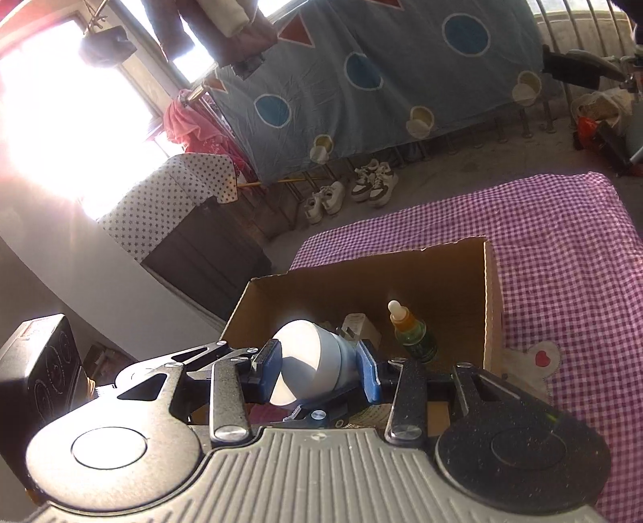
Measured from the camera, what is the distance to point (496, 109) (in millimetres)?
1026

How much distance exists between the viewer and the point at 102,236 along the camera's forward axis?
0.788 m

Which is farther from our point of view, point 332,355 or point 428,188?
point 428,188

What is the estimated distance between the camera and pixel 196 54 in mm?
1464

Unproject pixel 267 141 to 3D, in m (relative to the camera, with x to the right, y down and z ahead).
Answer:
(-0.287, -0.738, 1.548)

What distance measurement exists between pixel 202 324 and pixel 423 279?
980 mm

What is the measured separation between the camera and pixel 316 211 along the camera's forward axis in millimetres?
1578

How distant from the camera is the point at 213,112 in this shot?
5.029 feet

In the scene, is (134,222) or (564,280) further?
(134,222)

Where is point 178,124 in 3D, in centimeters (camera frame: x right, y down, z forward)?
(-82.8, -88.3, 148.4)

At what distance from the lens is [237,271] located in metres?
1.325

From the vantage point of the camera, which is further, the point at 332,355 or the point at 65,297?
the point at 65,297

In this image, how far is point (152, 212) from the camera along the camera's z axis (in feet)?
3.293

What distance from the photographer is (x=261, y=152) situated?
1.609 m

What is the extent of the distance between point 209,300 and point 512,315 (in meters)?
1.143

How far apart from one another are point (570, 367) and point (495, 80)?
127.4cm

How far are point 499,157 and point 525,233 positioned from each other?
3.508 ft

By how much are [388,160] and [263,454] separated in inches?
62.50

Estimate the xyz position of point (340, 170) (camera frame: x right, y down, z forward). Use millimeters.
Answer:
(123, -588, 1637)

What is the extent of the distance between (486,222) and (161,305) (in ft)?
3.243

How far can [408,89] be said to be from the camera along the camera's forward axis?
1111 millimetres

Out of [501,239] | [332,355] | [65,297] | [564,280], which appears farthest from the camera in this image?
[65,297]

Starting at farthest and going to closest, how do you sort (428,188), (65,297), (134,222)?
(428,188), (134,222), (65,297)
